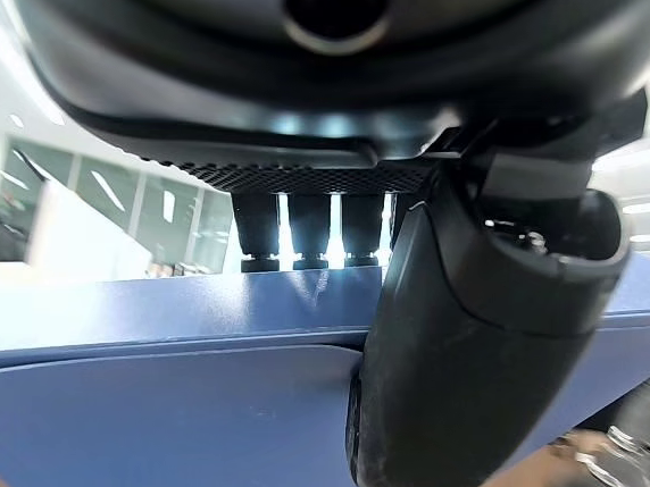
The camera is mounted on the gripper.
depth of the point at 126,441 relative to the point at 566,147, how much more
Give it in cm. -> Estimated 6.4 cm.
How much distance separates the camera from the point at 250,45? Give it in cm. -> It's about 5.0 cm away.
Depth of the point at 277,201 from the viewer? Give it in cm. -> Looks like 12.7 cm.
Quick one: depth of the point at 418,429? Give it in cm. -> Looks like 7.5 cm.
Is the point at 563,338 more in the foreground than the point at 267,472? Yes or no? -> Yes
